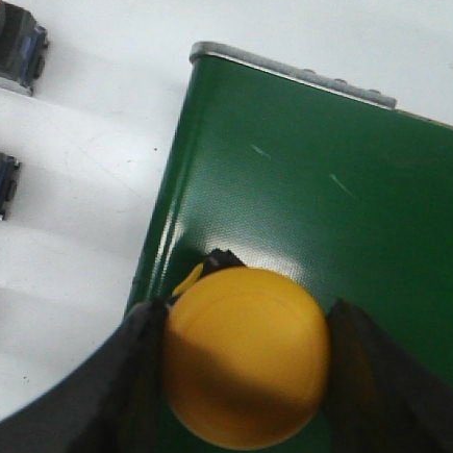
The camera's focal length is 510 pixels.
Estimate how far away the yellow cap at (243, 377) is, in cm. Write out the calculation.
Physical span ≈ 4.0 cm
Endpoints: (235, 447), (256, 268)
Span in pixels = sqrt((256 - 235)^2 + (447 - 268)^2) = 180 px
Depth = focal length * physical span / span in pixels = 510 * 4.0 / 180 = 11.3 cm
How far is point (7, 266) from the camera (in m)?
0.244
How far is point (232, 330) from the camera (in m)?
0.115
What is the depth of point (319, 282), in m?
0.194
